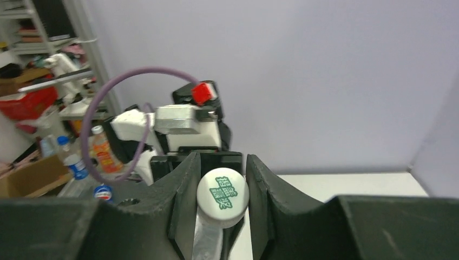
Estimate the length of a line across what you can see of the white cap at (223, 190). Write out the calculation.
Actual size ~ 3.1 cm
Endpoints: (213, 224), (231, 169)
Size in pixels = sqrt((231 - 213)**2 + (224 - 169)**2) = 58 px
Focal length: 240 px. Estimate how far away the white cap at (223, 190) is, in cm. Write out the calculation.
Depth = focal length * actual size / size in pixels = 240 * 3.1 / 58 = 12.8 cm
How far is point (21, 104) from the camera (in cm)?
207.4
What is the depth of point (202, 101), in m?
0.244
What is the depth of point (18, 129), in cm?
225.8
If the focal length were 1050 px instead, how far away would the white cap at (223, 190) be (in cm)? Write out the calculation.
Depth = focal length * actual size / size in pixels = 1050 * 3.1 / 58 = 56.1 cm
